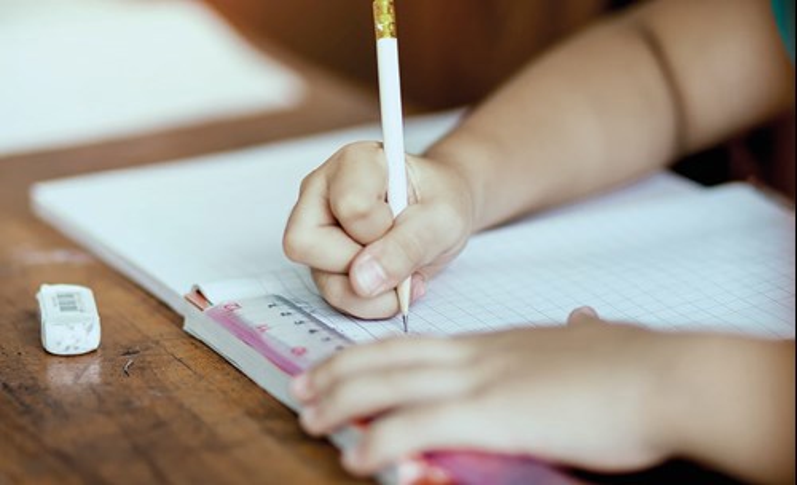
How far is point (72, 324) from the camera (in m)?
0.868
